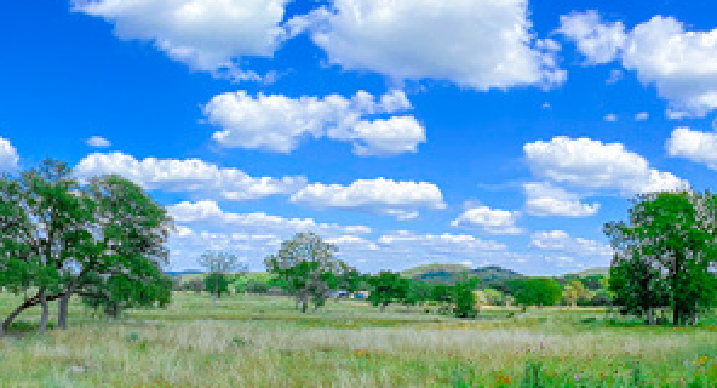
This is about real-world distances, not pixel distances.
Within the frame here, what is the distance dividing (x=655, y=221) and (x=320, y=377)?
1741 inches

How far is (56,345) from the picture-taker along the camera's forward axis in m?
20.2

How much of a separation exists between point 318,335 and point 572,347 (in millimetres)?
10817

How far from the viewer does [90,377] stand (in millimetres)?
13799

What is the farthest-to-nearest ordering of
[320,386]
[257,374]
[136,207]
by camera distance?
[136,207]
[257,374]
[320,386]

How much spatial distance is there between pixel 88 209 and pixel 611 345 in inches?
922

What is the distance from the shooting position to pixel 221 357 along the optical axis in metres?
17.4

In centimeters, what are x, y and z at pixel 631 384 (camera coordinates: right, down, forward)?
(407, 298, 1101)

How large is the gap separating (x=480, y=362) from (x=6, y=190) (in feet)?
83.9

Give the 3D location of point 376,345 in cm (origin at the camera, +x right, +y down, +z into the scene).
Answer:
(46, 534, 2339)

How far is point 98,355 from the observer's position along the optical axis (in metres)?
17.2

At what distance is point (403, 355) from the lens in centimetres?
1893

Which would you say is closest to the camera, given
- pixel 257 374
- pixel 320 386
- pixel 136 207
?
pixel 320 386

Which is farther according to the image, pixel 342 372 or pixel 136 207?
pixel 136 207

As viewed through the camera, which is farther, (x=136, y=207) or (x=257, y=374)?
(x=136, y=207)

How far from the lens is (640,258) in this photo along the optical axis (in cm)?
5286

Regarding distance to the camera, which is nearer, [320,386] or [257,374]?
[320,386]

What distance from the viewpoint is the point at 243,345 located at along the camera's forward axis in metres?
22.7

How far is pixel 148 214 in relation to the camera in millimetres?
33193

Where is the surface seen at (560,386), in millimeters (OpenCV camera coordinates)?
(3023, 3027, 10874)

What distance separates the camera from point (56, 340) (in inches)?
905

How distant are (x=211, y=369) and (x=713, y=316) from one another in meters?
54.4

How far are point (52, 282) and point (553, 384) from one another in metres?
24.7
